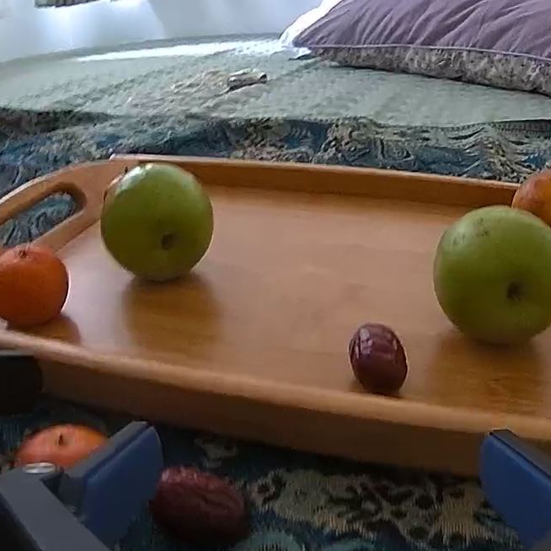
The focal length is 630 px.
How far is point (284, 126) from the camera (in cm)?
56.7
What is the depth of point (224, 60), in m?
1.20
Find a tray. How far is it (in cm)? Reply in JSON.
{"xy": [238, 347], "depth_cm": 26.2}
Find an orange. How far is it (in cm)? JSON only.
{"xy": [28, 279], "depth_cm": 25.9}
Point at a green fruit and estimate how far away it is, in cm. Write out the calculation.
Pixel: (500, 267)
Edge pixels: (483, 341), (516, 209)
Size in the image = √((516 - 483)² + (341 - 209)²) = 136 px
True size ≈ 5.4 cm
Depth = focal length × true size / size in the image = 630 × 5.4 / 136 = 25.0 cm
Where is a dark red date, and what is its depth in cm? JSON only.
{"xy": [196, 507], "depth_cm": 17.2}
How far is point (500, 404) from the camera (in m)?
0.23
